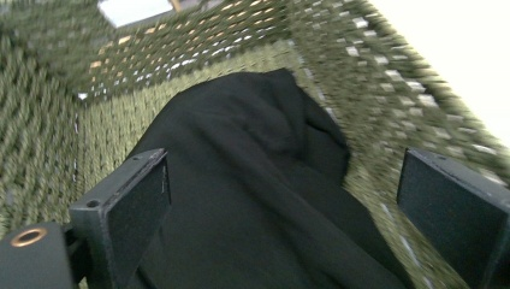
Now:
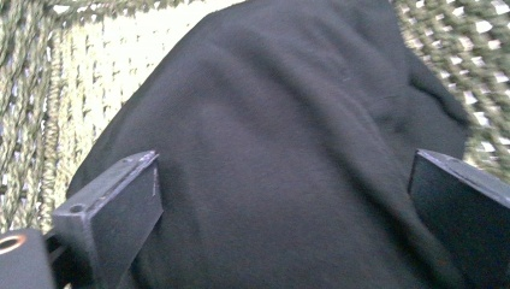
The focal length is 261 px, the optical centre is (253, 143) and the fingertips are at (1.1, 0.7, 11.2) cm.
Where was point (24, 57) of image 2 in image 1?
[62, 134]
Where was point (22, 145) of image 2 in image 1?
[62, 192]
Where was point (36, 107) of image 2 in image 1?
[70, 167]
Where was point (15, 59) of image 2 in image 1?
[56, 137]
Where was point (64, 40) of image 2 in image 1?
[86, 117]
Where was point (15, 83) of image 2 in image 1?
[57, 153]
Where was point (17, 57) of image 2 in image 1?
[58, 135]
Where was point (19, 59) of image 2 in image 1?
[59, 136]
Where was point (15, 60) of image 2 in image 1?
[56, 137]
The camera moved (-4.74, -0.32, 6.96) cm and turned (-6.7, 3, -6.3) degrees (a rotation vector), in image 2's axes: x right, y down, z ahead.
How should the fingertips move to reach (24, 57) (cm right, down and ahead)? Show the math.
In image 1: (62, 134)
Lens distortion: small
Corrected for the turn = (62, 134) rotated by (6.7, -3, 6.3) degrees = (41, 79)
Parallax in y = 79 - 57 = 22 px
Pixels from centre = 79 - 143 = -64 px
Depth = (focal length * move down - pixels from centre * move ahead) / parallax = (261 * (-0.32) - (-64) * 6.96) / 22 = (-83.52 - (-445.44)) / 22 = 361.92 / 22 = 16.5 cm
Right of the camera = (x - centre x) * depth / focal length = (24 - 253) * 16.5 / 261 = -14.5 cm
Down from the camera = (y - centre y) * depth / focal length = (57 - 143) * 16.5 / 261 = -5.4 cm
Offset = (right, down, depth) - fingertips = (-14.5, -5.4, 16.5) - (1.1, 0.7, 11.2) = (-15.6, -6.1, 5.3) cm
Would the fingertips close on that exact spot? no
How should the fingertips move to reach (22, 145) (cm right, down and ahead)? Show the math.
In image 1: (62, 192)
Lens distortion: small, but the parallax is too slight for a reliable depth
Depth by eye: about 14.8 cm
Right of the camera: about -13.3 cm
Down from the camera: about 0.1 cm
Offset = (right, down, depth) - fingertips = (-13.3, 0.1, 14.8) - (1.1, 0.7, 11.2) = (-14.4, -0.6, 3.6) cm
Would the fingertips close on that exact spot? no
